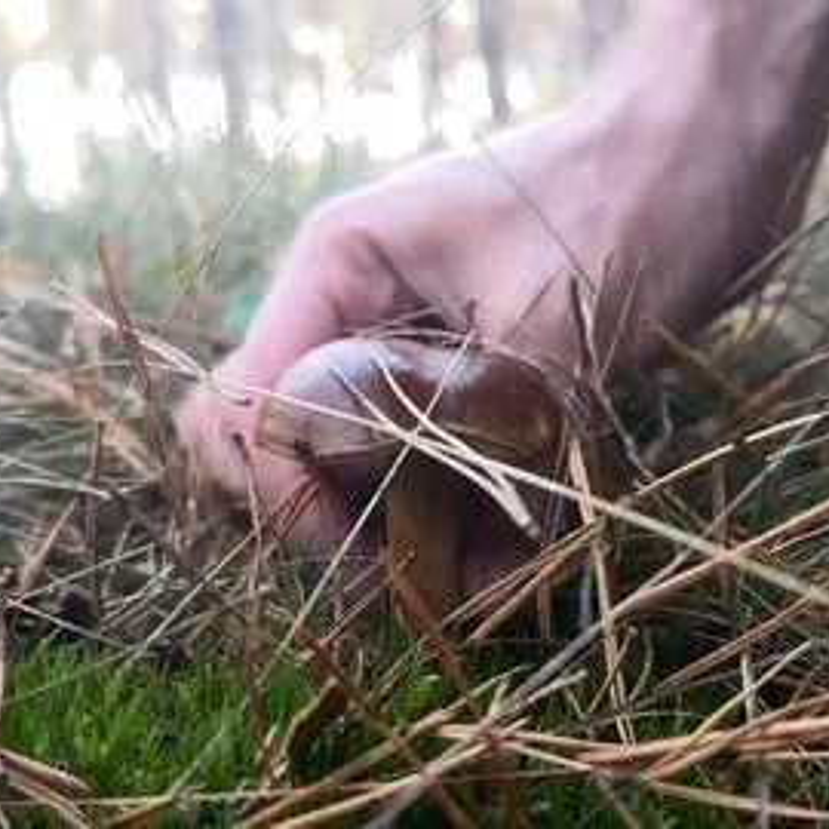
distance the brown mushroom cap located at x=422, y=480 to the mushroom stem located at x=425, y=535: 0.4 inches
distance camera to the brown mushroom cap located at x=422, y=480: 20.2 inches
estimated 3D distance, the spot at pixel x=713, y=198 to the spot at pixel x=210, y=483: 4.8 inches
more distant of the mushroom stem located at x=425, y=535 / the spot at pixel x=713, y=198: The spot at pixel x=713, y=198
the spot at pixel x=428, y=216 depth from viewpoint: 23.9 inches
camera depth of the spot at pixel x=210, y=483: 22.8 inches
